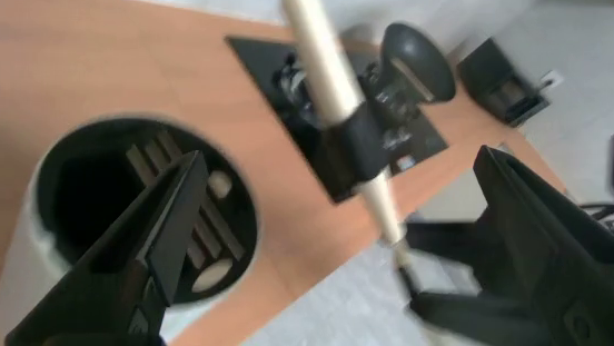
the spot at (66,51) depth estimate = 0.488 metres
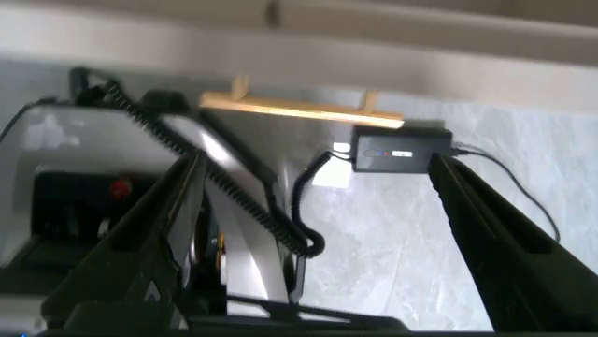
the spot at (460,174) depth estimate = 0.105 metres
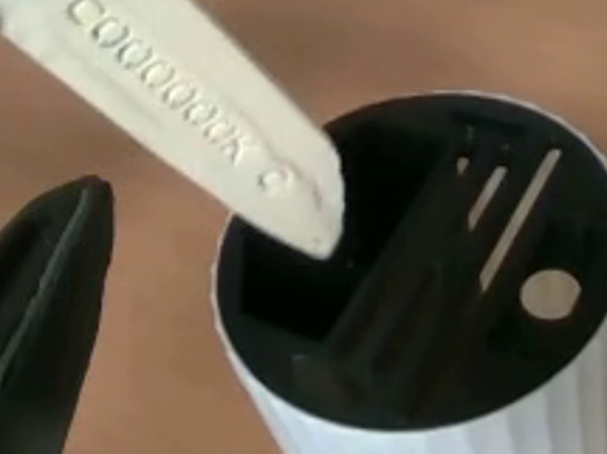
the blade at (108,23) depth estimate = 0.241 metres
